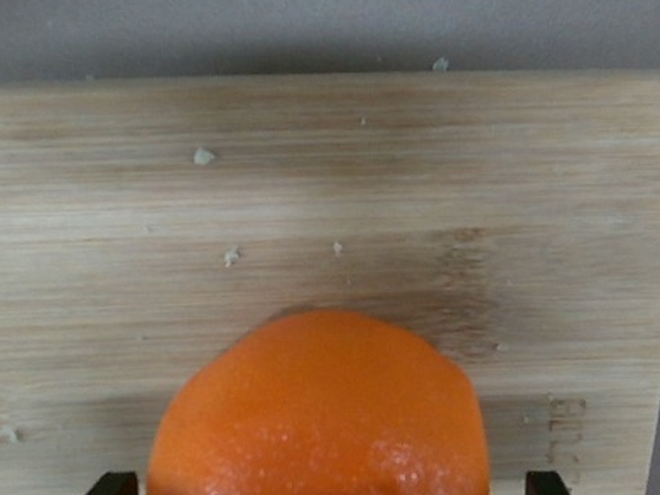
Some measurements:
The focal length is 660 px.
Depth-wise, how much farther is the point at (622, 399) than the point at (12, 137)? Something like 2 cm.
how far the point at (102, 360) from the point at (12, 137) Roughly 6 cm in a straight line.
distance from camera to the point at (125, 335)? 17 cm.
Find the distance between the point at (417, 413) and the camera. 13 cm from the camera.
